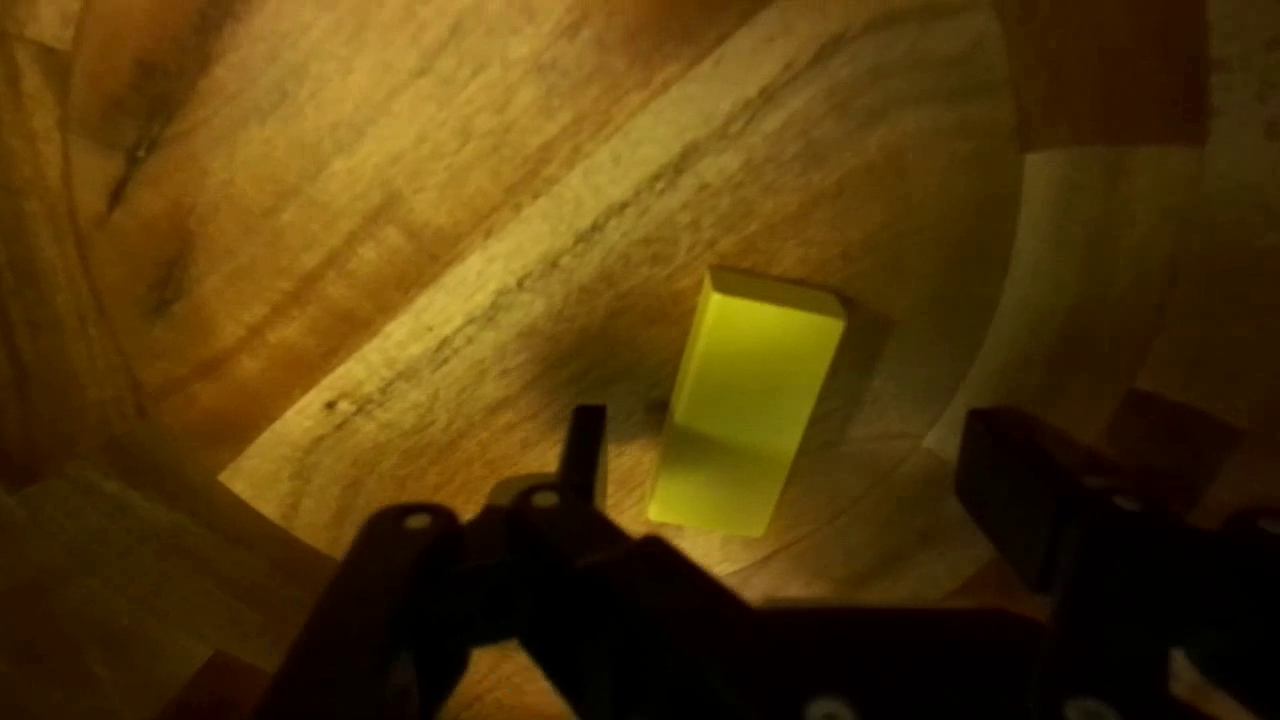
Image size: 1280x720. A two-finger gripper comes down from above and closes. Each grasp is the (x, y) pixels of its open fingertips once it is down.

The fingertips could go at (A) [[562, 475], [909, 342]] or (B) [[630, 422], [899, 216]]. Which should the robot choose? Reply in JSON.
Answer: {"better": "A", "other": "slips"}

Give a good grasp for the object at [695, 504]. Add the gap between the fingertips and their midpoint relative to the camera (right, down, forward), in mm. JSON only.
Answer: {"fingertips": [[622, 380], [835, 416]], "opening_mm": 51, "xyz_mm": [20, 8, 169]}

